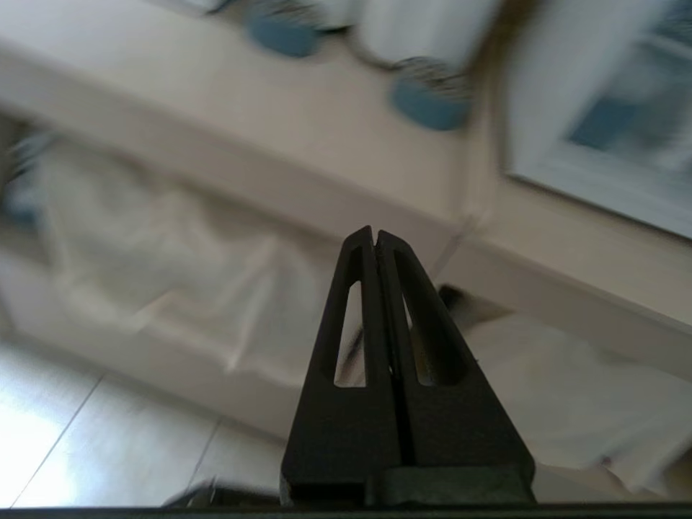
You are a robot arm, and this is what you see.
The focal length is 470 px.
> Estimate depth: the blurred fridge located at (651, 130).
761 mm
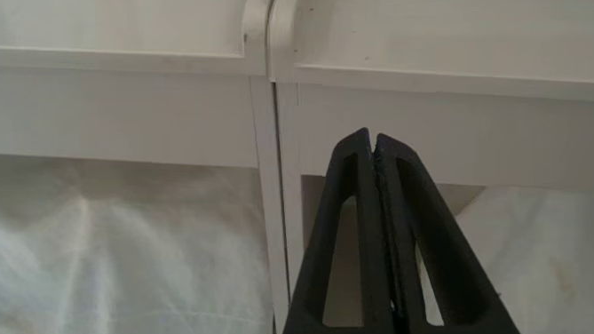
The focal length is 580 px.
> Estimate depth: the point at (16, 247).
705 mm
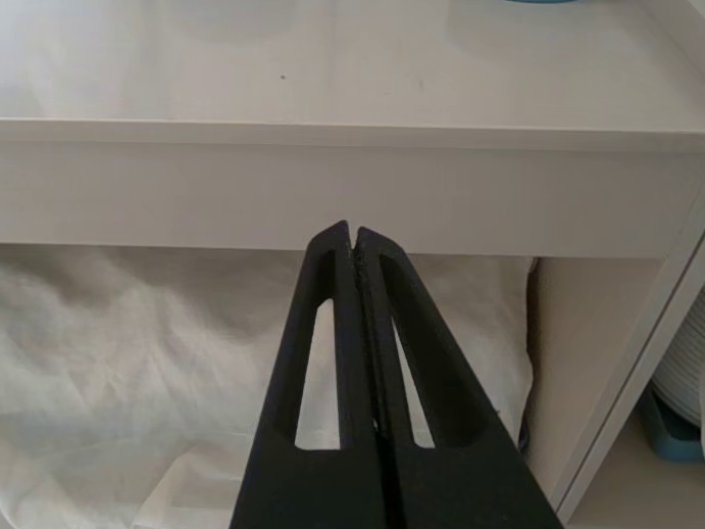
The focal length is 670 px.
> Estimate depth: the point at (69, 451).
731 mm
